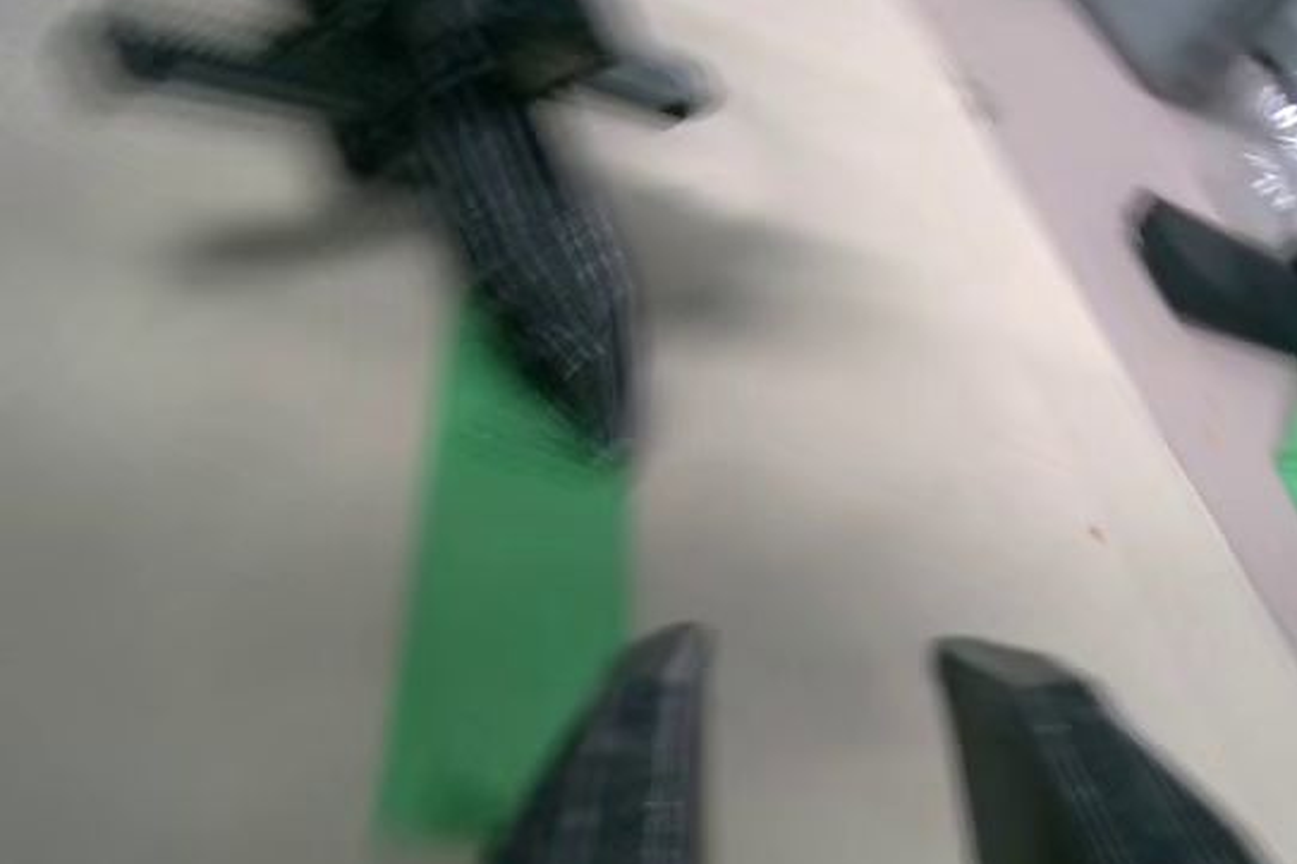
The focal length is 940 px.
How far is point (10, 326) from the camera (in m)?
0.15
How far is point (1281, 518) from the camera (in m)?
0.29
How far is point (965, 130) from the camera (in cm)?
35.9
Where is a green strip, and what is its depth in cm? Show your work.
Location: (489, 611)
Edges: (416, 566), (627, 596)
Span in pixels = √((627 - 416)² + (596 - 566)²) = 213 px
Real span ≈ 3.6 cm
Distance from the camera = focal length · real span / span in pixels = 940 · 3.6 / 213 = 15.9 cm
